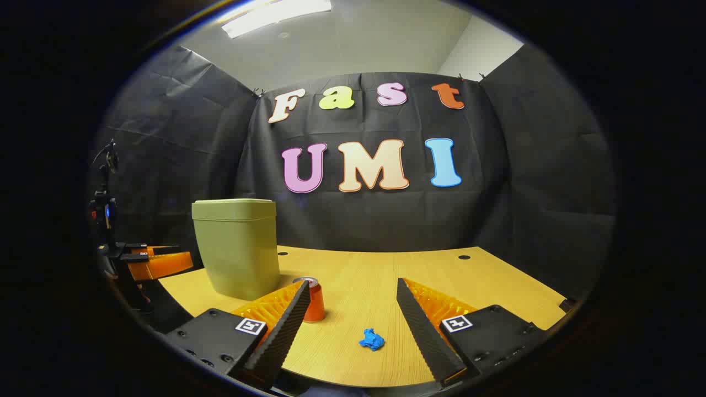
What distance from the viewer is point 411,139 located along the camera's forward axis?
850 mm

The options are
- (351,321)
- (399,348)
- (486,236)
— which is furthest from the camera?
(486,236)

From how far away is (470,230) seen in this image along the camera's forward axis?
786mm

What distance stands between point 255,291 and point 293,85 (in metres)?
1.528

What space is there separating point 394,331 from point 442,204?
730mm

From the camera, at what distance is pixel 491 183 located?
73.2 cm

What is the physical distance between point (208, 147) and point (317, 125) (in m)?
0.730

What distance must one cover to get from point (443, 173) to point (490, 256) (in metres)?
0.508

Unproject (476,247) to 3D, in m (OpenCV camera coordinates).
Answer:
(0.662, 0.189, 0.763)

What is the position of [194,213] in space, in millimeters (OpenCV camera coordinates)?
(-371, -5, 315)

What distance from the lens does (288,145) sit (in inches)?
39.95

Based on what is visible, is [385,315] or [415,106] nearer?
[385,315]

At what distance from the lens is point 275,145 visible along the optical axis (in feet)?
3.400

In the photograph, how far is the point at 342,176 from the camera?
36.76 inches

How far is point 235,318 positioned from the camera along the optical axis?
0.066 meters

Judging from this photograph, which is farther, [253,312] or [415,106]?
[415,106]

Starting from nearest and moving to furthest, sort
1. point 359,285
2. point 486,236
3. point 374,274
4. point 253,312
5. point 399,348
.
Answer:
point 253,312
point 399,348
point 359,285
point 374,274
point 486,236

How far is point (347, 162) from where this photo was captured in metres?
0.926

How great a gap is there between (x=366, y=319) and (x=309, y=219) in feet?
2.458

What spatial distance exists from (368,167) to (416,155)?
0.872ft

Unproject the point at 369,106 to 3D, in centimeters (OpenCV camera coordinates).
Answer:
(12.3, -74.4, 90.3)

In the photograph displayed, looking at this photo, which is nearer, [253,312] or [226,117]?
[253,312]

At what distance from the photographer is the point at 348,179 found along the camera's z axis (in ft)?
3.039
